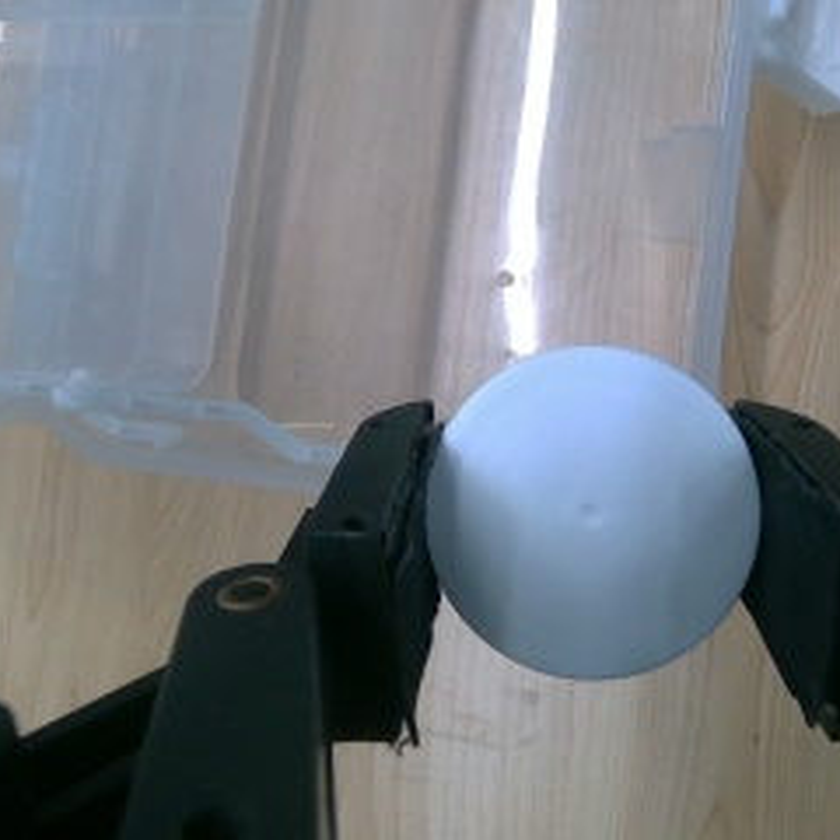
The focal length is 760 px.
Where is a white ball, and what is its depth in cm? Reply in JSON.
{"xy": [593, 498], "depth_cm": 8.8}
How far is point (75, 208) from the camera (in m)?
0.329
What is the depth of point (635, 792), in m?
0.276
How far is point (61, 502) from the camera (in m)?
0.328
